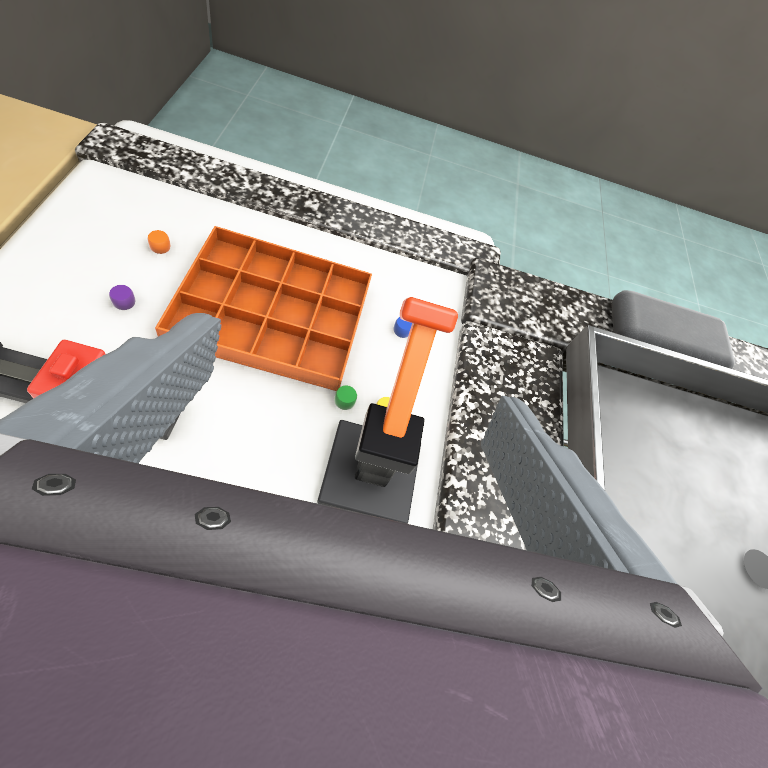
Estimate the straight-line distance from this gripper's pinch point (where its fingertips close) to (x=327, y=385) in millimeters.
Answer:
389

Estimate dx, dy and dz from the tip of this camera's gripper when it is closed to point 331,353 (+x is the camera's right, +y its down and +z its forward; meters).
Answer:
(-0.057, -0.039, 0.413)

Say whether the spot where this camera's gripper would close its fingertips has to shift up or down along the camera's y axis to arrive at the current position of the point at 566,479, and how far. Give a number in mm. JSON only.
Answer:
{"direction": "down", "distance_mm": 27}

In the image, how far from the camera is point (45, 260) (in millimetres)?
582

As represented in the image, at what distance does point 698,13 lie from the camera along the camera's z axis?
6.316ft

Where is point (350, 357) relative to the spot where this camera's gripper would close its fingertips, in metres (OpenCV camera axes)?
(-0.033, -0.035, 0.423)

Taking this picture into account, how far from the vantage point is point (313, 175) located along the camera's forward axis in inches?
81.71

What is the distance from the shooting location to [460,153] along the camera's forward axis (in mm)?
2401

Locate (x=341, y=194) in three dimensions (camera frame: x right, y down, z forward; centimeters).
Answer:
(-6.8, -30.4, 76.0)

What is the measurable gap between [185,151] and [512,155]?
7.221 feet

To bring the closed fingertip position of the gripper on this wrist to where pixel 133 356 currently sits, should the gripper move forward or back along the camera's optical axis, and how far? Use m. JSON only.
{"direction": "back", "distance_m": 0.061}

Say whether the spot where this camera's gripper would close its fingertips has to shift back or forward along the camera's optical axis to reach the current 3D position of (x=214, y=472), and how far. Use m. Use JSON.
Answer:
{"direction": "forward", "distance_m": 0.314}

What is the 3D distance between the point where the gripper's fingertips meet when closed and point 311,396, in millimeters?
391

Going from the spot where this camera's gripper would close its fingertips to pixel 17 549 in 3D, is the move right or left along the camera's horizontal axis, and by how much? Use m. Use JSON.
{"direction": "left", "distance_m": 0.030}

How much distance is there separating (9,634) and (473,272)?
2.339ft

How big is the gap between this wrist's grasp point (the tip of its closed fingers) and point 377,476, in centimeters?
32.1

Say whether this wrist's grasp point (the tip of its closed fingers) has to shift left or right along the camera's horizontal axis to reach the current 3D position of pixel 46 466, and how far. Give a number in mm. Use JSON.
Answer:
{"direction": "left", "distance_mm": 37}

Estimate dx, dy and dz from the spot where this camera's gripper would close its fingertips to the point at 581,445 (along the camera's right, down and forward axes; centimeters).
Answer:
(24.1, 7.1, 36.9)

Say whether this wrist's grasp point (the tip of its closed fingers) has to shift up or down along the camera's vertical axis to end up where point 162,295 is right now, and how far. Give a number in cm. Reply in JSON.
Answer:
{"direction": "up", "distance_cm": 11.2}

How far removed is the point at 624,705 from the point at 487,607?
18 mm
